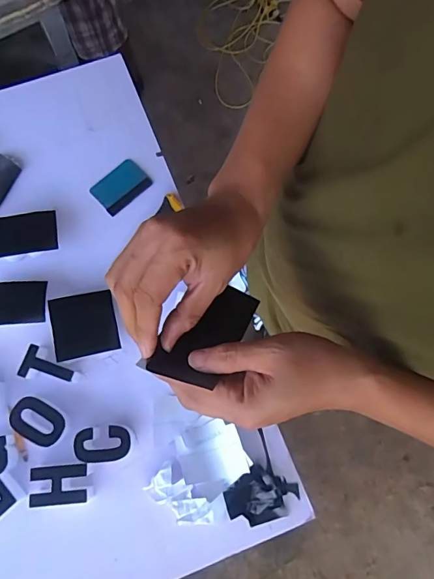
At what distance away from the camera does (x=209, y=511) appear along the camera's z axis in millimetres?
636

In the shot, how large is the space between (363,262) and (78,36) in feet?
4.169

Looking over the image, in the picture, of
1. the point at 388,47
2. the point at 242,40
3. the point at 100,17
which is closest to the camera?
the point at 388,47

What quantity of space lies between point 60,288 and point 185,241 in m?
0.475

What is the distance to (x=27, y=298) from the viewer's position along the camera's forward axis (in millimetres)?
711

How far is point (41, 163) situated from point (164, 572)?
70.8 centimetres

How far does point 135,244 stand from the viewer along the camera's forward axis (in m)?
0.327

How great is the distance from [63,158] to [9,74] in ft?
2.770

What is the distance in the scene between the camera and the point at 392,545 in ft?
4.200

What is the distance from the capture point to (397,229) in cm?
30.6

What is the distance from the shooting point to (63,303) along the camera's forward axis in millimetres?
710

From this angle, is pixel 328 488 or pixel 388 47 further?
pixel 328 488

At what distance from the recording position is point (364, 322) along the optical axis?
0.363m

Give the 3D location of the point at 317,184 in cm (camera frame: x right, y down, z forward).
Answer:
(8.5, -8.9, 37.0)

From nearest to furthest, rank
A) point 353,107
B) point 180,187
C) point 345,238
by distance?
point 353,107, point 345,238, point 180,187

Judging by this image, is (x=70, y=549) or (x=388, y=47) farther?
(x=70, y=549)

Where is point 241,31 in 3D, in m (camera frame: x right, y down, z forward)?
(0.101, -1.066, 1.801)

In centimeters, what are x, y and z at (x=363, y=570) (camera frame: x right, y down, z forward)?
(42.8, 81.8, 127.0)

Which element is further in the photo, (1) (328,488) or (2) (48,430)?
(1) (328,488)

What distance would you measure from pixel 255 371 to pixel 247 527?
1.442ft

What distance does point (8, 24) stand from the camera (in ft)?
2.970

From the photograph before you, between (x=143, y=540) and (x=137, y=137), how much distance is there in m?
0.692

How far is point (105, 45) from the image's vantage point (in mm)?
1345
